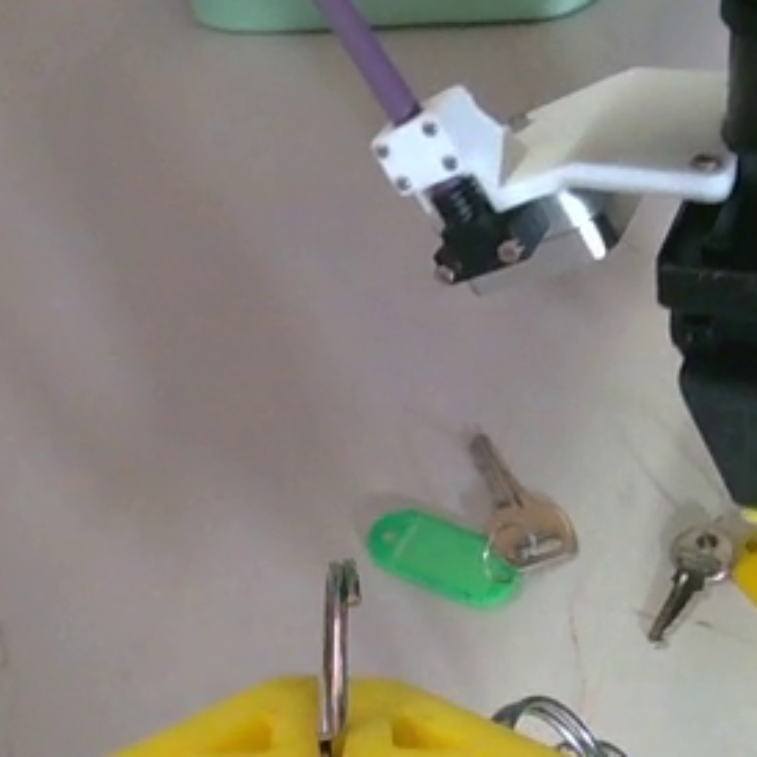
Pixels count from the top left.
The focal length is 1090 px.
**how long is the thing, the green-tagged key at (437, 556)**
48 mm

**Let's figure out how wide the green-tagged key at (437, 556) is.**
21 mm

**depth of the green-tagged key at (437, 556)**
322 mm

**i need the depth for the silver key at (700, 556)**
302 mm

